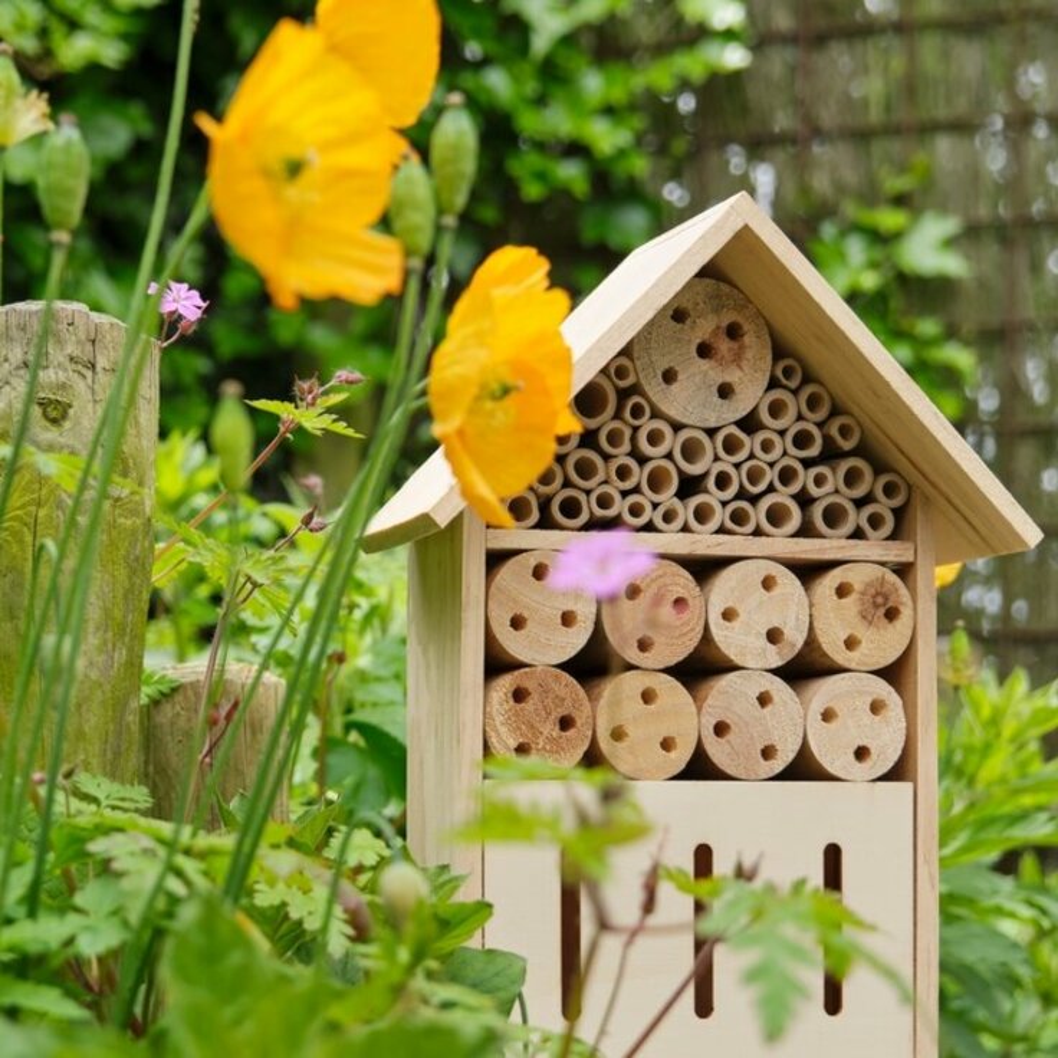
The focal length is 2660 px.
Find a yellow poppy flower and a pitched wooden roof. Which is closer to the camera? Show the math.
Yellow poppy flower: pixel (503, 381), depth ≈ 55.9 cm
Pitched wooden roof: pixel (802, 338), depth ≈ 80.4 cm
Depths: 55.9 < 80.4
Answer: yellow poppy flower
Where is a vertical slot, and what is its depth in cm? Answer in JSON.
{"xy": [702, 942], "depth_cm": 79.4}
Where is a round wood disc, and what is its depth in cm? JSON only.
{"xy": [705, 355], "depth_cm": 80.4}
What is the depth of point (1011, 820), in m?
0.99
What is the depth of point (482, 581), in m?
0.76
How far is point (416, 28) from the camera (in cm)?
55.0
